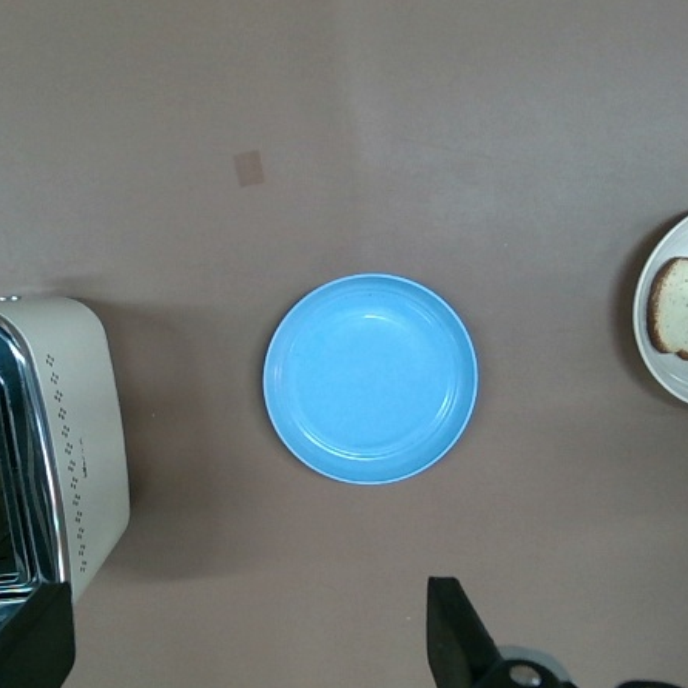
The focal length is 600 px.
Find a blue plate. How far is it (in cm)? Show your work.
Position in the image: (370, 372)
Endpoints: (264, 379), (477, 379)
Span in the image = 477 - 264 = 213 px
Physical span ≈ 20.0 cm
Distance = focal length · physical span / span in the image = 600 · 20.0 / 213 = 56.3 cm
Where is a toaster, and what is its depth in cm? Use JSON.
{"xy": [3, 381], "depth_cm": 39.5}
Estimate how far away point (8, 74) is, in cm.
53.8
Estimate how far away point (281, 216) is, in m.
0.557
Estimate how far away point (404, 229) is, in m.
0.560
